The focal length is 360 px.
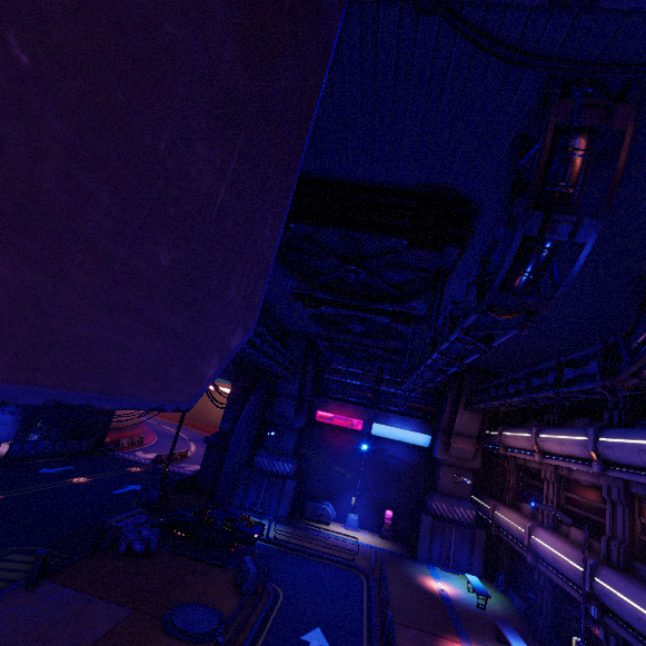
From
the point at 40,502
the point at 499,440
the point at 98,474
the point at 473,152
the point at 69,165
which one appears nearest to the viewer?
the point at 69,165

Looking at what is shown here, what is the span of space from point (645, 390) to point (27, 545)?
75.2ft

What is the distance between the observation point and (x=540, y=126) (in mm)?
5655

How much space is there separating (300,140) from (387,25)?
9.10 feet

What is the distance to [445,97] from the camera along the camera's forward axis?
557 centimetres

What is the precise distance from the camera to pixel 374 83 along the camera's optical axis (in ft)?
18.5

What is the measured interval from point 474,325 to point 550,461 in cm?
1359

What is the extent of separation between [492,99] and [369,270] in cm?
542

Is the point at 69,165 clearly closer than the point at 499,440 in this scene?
Yes

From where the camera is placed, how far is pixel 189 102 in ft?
5.82

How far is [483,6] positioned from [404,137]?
91.0 inches

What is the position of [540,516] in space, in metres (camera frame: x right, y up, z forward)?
(10.95, -9.70, 17.66)

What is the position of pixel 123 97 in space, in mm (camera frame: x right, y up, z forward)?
(-768, 873, 1389)

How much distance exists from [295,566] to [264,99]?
2145 centimetres

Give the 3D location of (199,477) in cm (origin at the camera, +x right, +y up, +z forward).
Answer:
(-958, -1204, 2801)

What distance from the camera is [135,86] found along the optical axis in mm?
1431

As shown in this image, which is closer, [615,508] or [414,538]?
[615,508]

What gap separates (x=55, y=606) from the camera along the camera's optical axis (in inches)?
452

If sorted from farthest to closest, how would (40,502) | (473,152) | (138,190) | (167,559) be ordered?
(40,502)
(167,559)
(473,152)
(138,190)

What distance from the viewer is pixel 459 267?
35.4 ft

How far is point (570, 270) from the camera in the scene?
539 cm

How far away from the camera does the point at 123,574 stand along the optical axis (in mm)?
14094
